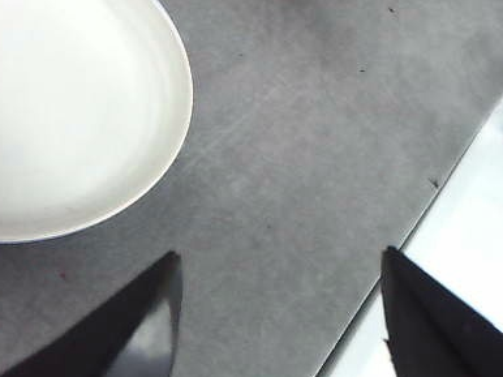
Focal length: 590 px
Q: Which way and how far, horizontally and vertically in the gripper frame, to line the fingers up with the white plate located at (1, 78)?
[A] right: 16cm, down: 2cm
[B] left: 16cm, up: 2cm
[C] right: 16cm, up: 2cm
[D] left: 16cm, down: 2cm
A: [D]
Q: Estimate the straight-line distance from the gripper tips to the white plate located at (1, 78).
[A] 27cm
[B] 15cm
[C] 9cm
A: [A]
